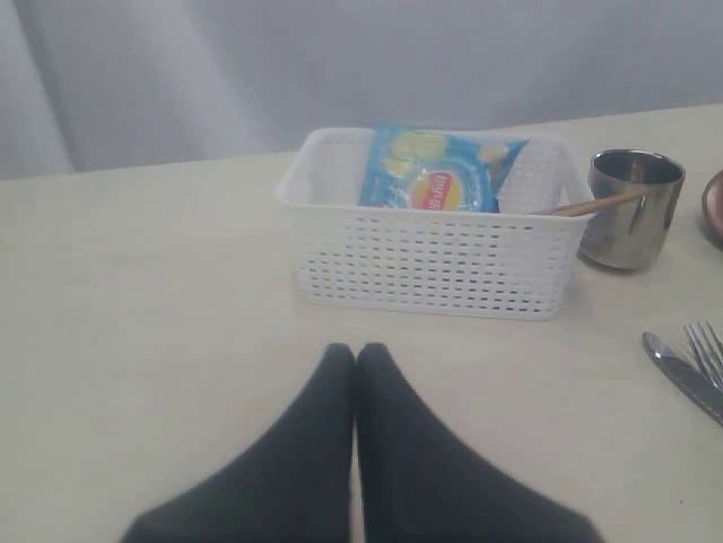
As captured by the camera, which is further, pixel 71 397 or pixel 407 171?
pixel 407 171

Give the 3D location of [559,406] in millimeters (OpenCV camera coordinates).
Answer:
(123, 98, 343)

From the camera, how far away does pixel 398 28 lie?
0.669 metres

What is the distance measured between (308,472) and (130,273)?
1.499 ft

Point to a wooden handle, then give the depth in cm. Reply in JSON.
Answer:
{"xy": [582, 206], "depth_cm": 37.6}

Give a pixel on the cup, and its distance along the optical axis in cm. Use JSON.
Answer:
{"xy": [632, 208], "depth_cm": 41.2}

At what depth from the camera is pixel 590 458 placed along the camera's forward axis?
312 millimetres

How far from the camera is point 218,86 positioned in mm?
660

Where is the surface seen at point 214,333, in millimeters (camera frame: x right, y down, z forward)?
(-107, 64, 412)

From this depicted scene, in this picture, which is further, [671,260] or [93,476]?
[671,260]

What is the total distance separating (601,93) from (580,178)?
17.74 inches

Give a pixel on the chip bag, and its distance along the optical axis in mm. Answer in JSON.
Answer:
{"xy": [435, 170], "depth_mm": 454}

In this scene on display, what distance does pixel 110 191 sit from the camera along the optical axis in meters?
0.620

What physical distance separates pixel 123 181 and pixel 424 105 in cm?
38.3

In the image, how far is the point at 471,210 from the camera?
427 mm

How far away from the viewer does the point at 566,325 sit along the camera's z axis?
40.5cm

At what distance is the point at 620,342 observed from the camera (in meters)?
0.390

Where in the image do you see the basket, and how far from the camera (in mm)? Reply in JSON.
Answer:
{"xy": [428, 266], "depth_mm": 394}

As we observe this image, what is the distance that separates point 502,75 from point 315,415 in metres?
0.721

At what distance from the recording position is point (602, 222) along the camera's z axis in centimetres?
43.5
